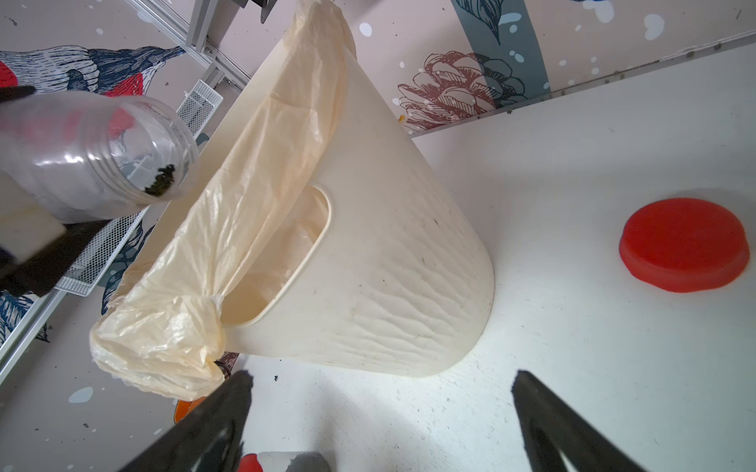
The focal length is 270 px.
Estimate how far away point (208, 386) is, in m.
0.17
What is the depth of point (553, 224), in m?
0.31
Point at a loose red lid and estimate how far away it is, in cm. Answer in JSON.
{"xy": [684, 246], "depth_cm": 20.7}
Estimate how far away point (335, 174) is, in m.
0.14
